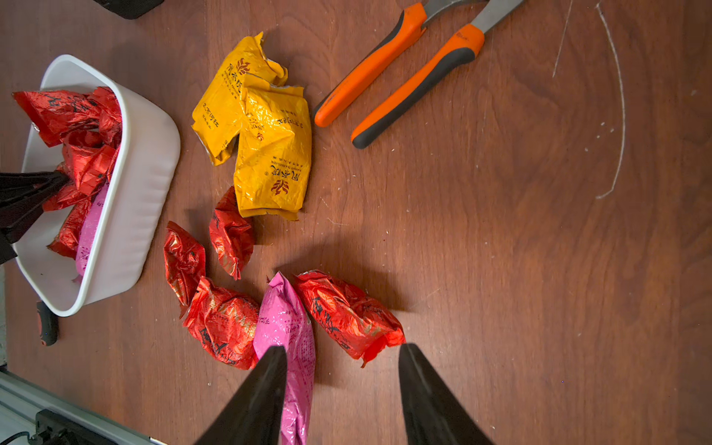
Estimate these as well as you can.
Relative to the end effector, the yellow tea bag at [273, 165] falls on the left.
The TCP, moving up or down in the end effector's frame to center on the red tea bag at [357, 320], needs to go 5.1 centimetres down.
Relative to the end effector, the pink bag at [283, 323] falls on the left.
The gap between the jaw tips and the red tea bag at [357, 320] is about 8.4 centimetres.
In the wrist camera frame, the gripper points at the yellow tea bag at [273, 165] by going up.
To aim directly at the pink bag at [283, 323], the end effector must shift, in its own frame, down.
